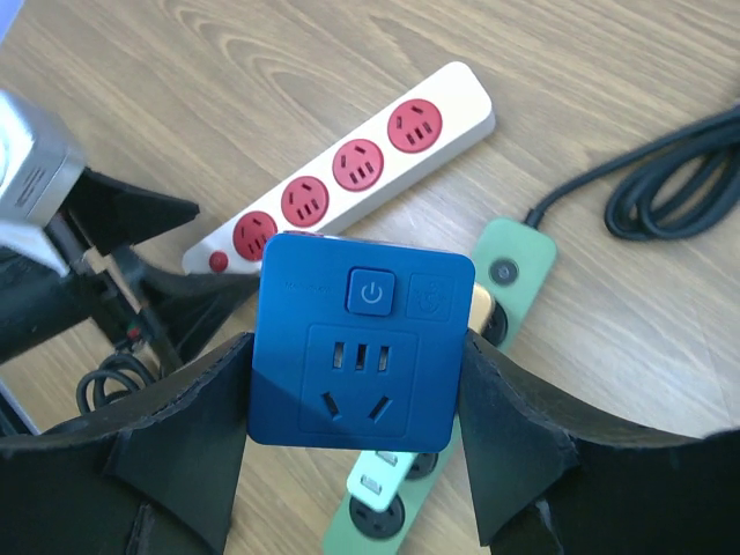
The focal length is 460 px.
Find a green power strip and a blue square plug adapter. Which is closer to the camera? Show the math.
Green power strip: pixel (512, 257), depth ~ 27.1 cm
Blue square plug adapter: pixel (361, 332), depth ~ 12.6 cm
Comparison: 12.6 < 27.1
Closer: blue square plug adapter
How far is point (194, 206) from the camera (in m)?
0.354
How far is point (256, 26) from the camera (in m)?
0.374
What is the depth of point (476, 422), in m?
0.115
